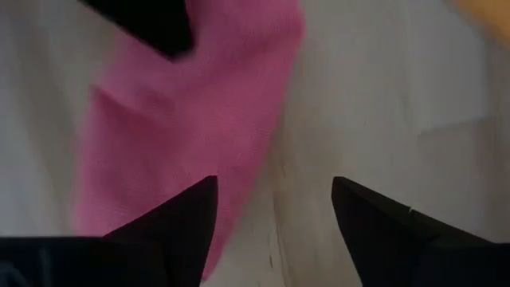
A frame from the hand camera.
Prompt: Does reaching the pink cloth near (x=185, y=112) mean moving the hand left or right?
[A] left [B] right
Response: [A] left

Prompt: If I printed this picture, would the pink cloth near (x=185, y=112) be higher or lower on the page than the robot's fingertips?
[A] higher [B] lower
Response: [A] higher

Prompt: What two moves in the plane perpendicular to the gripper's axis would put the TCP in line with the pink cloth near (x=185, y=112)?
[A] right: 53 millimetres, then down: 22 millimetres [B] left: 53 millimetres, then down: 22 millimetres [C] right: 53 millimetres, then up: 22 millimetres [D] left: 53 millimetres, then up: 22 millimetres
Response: [D] left: 53 millimetres, then up: 22 millimetres

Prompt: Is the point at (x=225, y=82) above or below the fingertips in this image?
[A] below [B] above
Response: [B] above

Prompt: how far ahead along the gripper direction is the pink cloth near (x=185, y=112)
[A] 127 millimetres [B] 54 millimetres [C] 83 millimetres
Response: [B] 54 millimetres

